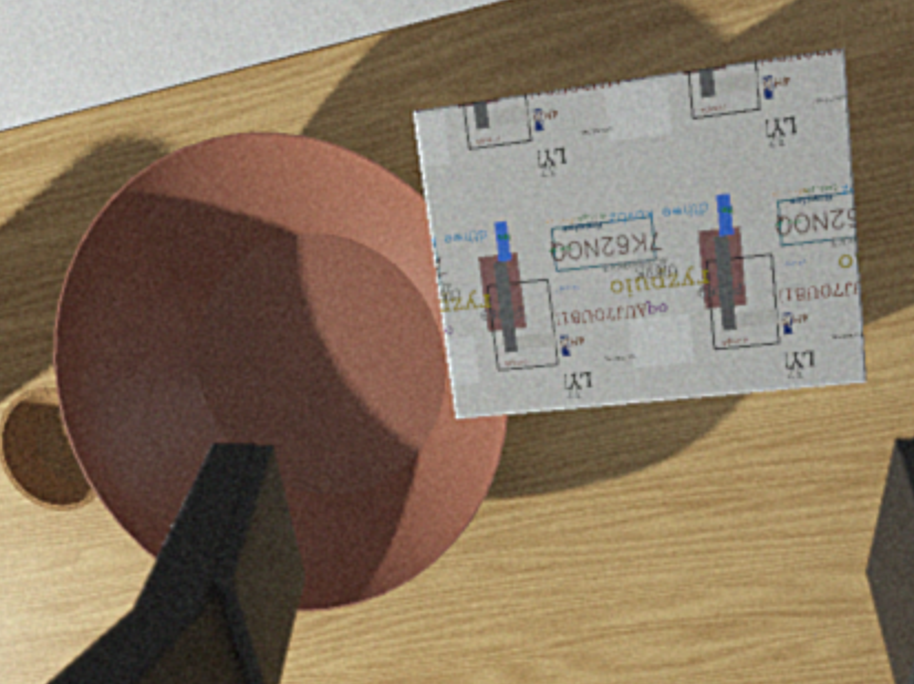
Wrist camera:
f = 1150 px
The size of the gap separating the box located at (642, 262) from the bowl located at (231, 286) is 2.5 cm.
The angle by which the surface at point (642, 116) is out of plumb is 90°.
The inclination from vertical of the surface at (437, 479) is 45°.
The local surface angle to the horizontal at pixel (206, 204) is 48°.
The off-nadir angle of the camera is 17°.
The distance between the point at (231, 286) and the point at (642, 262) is 35.5 cm.
